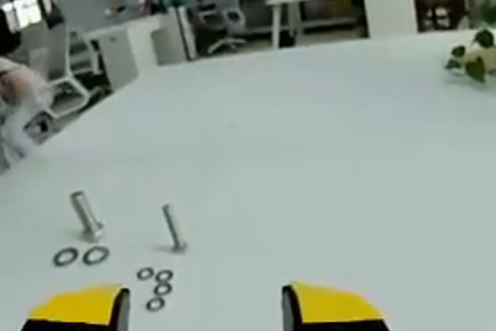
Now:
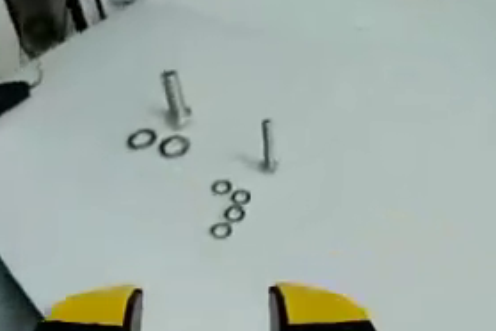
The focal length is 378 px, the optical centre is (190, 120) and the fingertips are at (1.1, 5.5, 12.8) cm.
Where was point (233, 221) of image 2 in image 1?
[164, 295]
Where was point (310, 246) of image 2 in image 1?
[235, 294]
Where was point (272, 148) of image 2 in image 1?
[179, 231]
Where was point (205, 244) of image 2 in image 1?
[145, 319]
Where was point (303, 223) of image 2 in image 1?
[223, 280]
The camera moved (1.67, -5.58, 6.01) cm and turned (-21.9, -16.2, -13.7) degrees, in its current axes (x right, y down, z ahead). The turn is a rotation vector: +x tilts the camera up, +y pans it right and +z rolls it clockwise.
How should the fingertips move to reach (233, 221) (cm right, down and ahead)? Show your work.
In image 1: (164, 295)
Lens distortion: too large to triangulate
Estimated depth ≈ 32.6 cm
Right of the camera ≈ 3.8 cm
Down from the camera ≈ 9.0 cm
Offset = (right, down, depth) - fingertips = (3.8, 9.0, 32.6) - (1.1, 5.5, 12.8) = (2.7, 3.5, 19.8) cm
Would the fingertips close on that exact spot? no
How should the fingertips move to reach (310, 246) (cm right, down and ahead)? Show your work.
In image 1: (235, 294)
Lens distortion: significant, but it mostly cancels in the depth
Without the rotation = (235, 294) rotated by (21.9, 16.2, 13.7) degrees = (315, 162)
Shift in y = 162 - 246 = -84 px
Pixels from centre = 162 - 120 = 42 px
Depth = (focal length * move down - pixels from centre * move ahead) / shift = (378 * (-5.58) - 42 * 6.01) / (-84) = (-2109.24 - 252.42) / (-84) = -2361.66 / (-84) = 28.1 cm
Right of the camera ≈ 9.6 cm
Down from the camera ≈ 10.1 cm
Offset = (right, down, depth) - fingertips = (9.6, 10.1, 28.1) - (1.1, 5.5, 12.8) = (8.5, 4.6, 15.3) cm
Would the fingertips close on that exact spot? no
